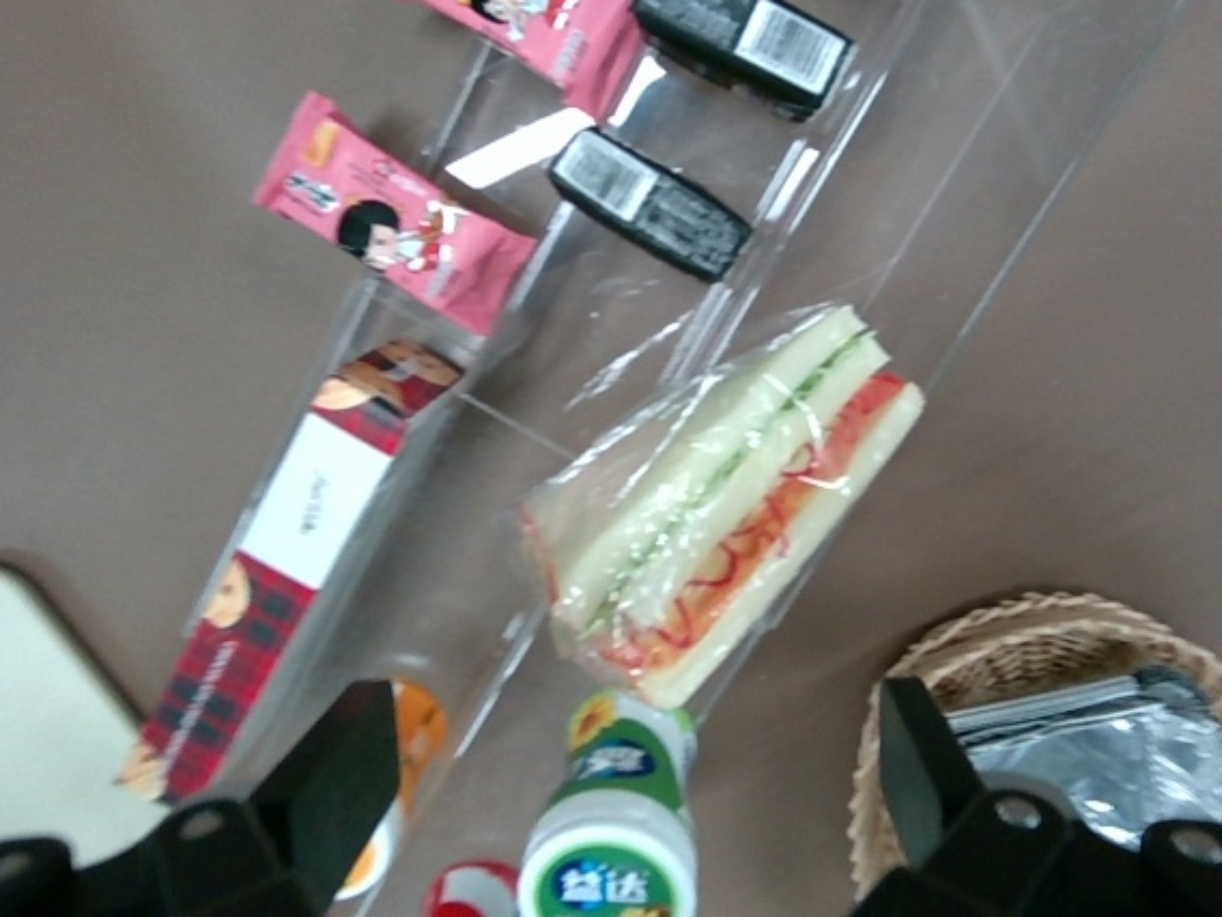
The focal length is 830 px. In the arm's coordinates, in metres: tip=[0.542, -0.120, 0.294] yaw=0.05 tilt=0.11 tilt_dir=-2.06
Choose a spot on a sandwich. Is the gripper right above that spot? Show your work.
Sandwich: pixel (732, 509)
Where the gripper would land: (675, 548)
Gap right in the image ≈ 0.014 m
Gap up in the image ≈ 0.004 m
Image right, in the arm's axes = (cos(yaw), sin(yaw)) = (cos(0.05), sin(0.05)) = (0.999, 0.050)
Image up, in the arm's axes = (-sin(yaw), cos(yaw)) = (-0.050, 0.999)
Move = gap right × image right + gap up × image up = 0.014 × (0.999, 0.050) + 0.004 × (-0.050, 0.999) = (0.014, 0.005) m
Target = tip + move = (0.542, -0.120) + (0.014, 0.005) = (0.556, -0.115) m
Length of the move = √(0.014² + 0.005²) = 0.015 m
Lined up (within 0.02 m)? 0.015 < 0.02, so yes
